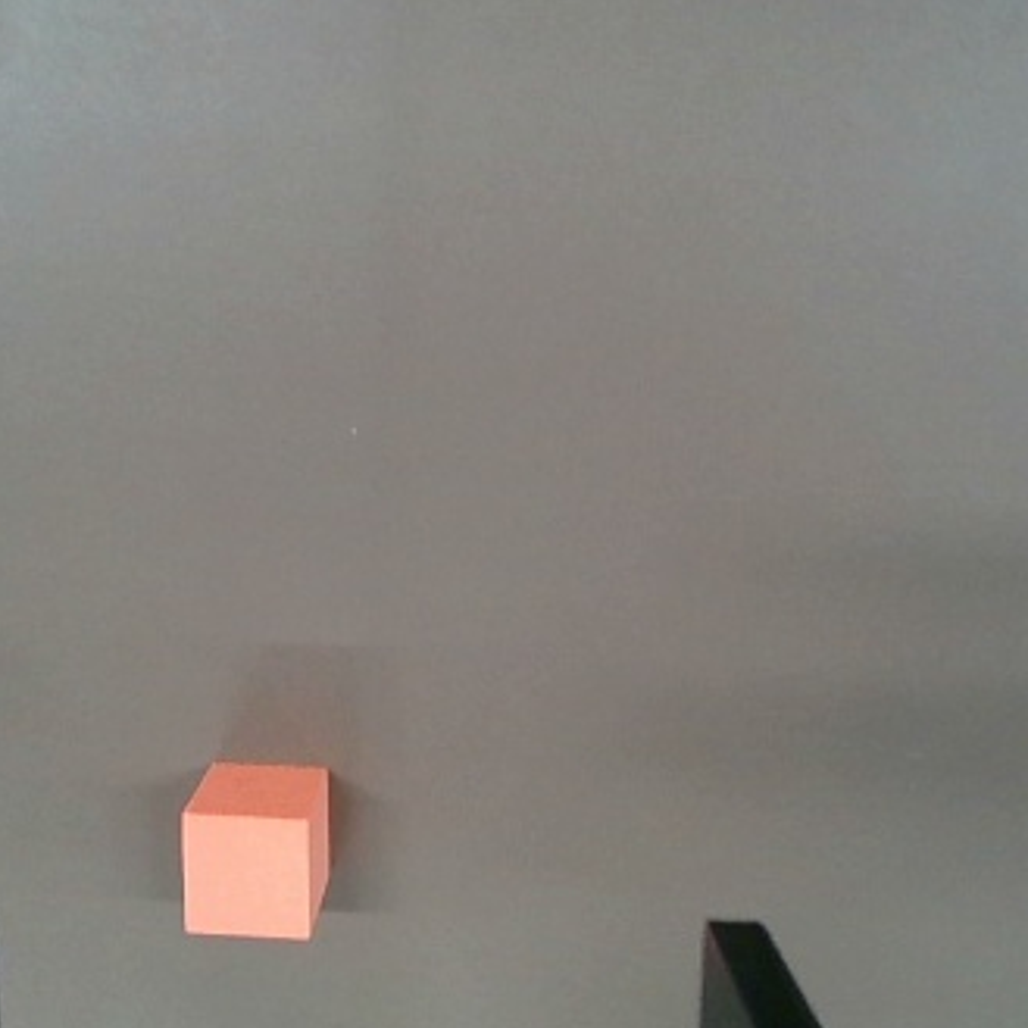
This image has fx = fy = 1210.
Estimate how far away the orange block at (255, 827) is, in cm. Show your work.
Physical size ≈ 8.4 cm
Edges: (250, 939), (258, 765)
Apparent size = √((258 - 250)² + (939 - 765)²) = 174 px
Depth = focal length × physical size / apparent size = 1210 × 8.4 / 174 = 58.4 cm
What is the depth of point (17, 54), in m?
0.551
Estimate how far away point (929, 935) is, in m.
0.625
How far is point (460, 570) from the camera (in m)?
0.595
